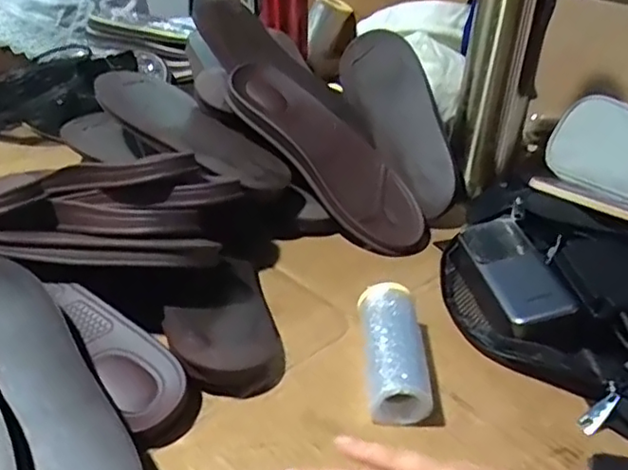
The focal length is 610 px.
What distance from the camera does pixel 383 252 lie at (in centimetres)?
60.6

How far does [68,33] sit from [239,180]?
0.679 meters

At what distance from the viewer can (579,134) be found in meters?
0.697

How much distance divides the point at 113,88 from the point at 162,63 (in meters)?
0.211

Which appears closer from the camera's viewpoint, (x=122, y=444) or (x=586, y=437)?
(x=122, y=444)

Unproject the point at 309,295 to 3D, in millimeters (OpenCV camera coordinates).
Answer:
(-4, 54, 544)

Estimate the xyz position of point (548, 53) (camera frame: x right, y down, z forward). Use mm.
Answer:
(333, -257, 865)

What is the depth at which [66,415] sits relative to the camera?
0.368 metres

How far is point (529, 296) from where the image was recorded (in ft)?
1.559

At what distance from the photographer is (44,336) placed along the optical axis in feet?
1.316

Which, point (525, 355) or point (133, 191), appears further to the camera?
point (133, 191)

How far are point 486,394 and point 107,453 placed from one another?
27.0cm

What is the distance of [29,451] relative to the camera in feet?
1.143

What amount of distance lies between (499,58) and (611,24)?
0.590 ft

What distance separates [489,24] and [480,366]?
0.361m

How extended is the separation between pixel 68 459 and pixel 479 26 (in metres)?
0.565

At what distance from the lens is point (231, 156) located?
24.21 inches

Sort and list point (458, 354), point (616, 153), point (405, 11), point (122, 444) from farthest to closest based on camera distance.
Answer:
1. point (405, 11)
2. point (616, 153)
3. point (458, 354)
4. point (122, 444)

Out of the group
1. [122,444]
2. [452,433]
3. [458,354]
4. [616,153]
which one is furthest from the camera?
[616,153]

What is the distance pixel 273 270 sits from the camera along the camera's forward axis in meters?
0.579

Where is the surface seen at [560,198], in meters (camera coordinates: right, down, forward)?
(0.250, -0.037, 0.619)

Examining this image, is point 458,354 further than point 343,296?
No

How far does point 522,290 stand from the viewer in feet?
1.582
